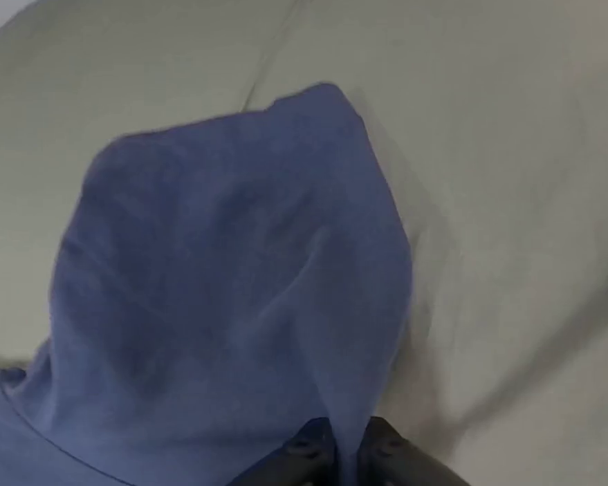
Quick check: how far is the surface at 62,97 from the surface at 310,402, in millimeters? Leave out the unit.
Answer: 324
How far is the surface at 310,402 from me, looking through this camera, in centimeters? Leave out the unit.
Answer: 12.4
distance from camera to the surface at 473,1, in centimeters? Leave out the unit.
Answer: 21.8
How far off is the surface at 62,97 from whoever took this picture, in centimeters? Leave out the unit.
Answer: 28.9
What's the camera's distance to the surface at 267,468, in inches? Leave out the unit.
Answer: 3.1
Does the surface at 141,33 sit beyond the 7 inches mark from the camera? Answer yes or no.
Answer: yes
